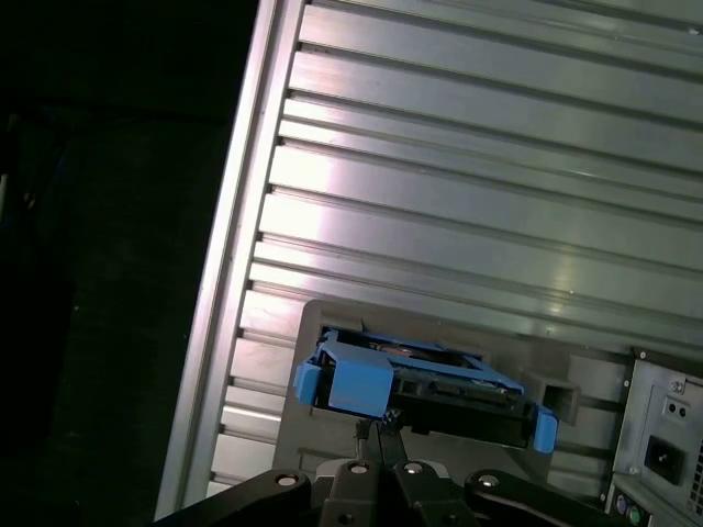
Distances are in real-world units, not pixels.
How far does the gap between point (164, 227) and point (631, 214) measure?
3.611 ft

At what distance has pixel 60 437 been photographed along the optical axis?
3.810ft

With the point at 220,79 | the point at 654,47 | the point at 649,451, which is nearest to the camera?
the point at 649,451

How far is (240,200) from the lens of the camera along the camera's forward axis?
353 mm

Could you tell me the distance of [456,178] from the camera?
1.154ft

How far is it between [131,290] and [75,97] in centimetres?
55.1

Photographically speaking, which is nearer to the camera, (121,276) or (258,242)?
(258,242)

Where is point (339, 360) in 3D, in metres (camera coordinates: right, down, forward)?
(-0.005, 0.041, 0.195)

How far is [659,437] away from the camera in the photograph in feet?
1.044

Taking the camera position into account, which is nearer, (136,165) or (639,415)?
(639,415)

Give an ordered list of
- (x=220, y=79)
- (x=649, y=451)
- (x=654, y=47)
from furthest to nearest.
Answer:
(x=220, y=79)
(x=654, y=47)
(x=649, y=451)

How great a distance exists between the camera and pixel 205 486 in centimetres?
35.0

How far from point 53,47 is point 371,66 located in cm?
124.6

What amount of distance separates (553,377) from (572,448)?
7.9cm

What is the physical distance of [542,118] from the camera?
1.151 feet

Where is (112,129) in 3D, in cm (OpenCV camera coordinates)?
(-65.2, -38.0, 117.3)

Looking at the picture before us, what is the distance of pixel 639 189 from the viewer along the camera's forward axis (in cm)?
35.1

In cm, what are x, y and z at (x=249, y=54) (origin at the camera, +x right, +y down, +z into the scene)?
(-8.3, -17.5, 35.2)

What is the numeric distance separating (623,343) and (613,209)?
0.110 meters

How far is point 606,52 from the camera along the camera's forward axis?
1.146ft

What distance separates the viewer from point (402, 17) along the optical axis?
13.84 inches

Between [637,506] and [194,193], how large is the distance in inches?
44.24

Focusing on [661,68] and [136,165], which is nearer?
[661,68]
